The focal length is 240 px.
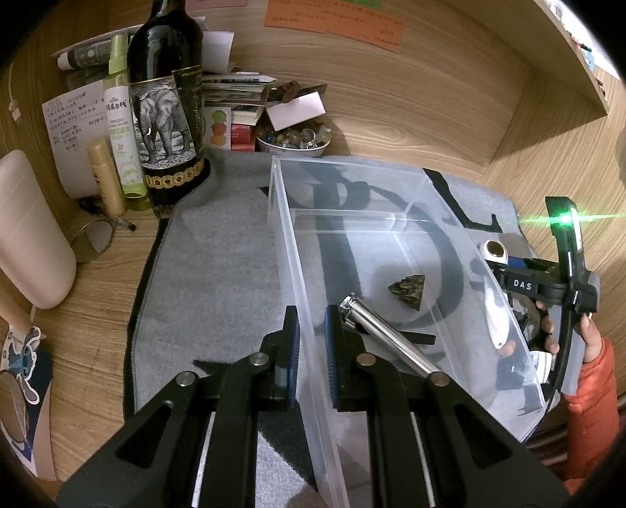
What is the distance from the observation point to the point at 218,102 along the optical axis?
0.210m

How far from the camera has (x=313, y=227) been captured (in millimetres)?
244

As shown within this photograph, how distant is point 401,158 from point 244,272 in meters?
0.378

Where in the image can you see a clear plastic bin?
(285, 234)

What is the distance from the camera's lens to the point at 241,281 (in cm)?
19.4

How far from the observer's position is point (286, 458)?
0.111 meters

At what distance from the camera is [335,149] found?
1.288 ft

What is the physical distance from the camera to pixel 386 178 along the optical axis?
220mm

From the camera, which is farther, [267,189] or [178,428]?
[267,189]

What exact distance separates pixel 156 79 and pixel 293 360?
20.9 cm

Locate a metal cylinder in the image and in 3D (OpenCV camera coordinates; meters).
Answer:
[385, 336], at (0.054, 0.062, 0.165)

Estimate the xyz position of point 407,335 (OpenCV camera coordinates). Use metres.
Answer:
(0.078, 0.069, 0.180)

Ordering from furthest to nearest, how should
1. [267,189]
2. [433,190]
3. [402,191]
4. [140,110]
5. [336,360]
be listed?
[267,189] → [402,191] → [433,190] → [140,110] → [336,360]

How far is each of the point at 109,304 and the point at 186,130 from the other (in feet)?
0.567

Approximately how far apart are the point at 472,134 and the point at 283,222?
1.592 feet

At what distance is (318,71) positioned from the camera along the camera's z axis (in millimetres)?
287

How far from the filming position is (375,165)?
0.209 m

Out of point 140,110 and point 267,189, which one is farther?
point 267,189

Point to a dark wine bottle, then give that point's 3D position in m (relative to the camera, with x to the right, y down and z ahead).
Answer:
[166,110], at (-0.118, -0.115, 0.141)

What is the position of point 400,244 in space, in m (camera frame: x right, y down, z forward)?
(0.099, -0.011, 0.260)

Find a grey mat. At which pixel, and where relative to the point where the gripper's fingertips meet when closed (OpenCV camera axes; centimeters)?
(219,254), offset (-8.4, -3.4, 7.5)
